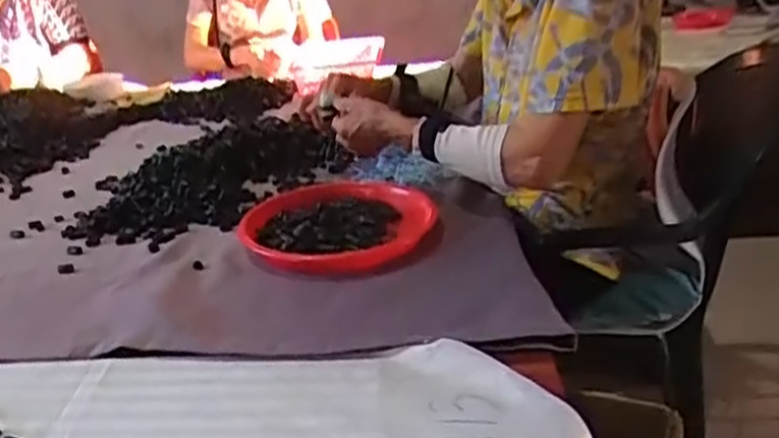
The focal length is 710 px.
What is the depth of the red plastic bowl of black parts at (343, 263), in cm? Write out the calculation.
Opposite edges: (237, 228), (434, 228)
True span ~ 24.3 cm
Apparent span = 434 - 237 = 197 px
Depth = focal length * true span / apparent span = 710 * 24.3 / 197 = 87.6 cm
